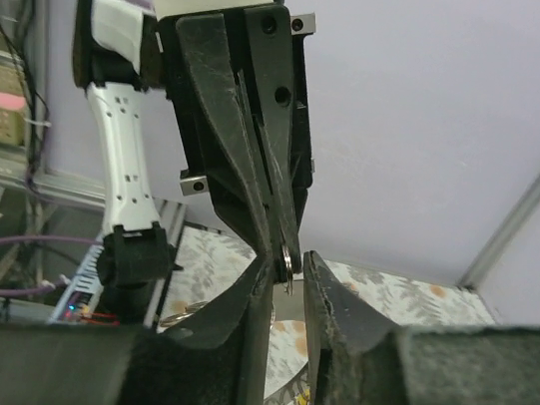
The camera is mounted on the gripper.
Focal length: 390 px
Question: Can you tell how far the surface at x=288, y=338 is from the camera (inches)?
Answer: 24.6 inches

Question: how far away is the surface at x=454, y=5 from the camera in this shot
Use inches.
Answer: 25.5 inches

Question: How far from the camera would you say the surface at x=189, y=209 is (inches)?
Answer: 33.2 inches

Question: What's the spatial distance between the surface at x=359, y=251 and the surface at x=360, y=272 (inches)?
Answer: 3.5 inches

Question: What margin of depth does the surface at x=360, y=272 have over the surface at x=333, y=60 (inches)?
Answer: 5.6 inches

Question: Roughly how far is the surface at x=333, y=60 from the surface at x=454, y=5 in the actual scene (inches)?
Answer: 8.7 inches

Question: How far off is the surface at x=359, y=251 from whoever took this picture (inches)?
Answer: 36.1 inches

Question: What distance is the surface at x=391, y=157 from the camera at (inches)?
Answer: 31.2 inches

